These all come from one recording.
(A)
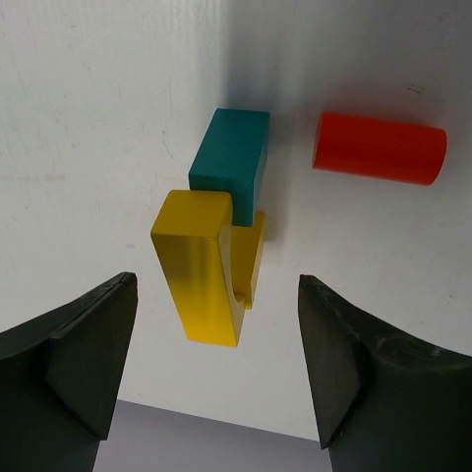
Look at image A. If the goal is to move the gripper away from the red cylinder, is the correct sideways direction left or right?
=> left
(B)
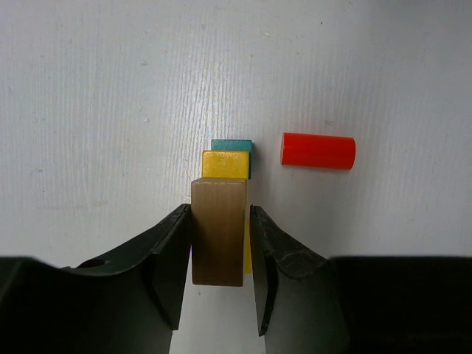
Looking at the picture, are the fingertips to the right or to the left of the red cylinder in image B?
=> left
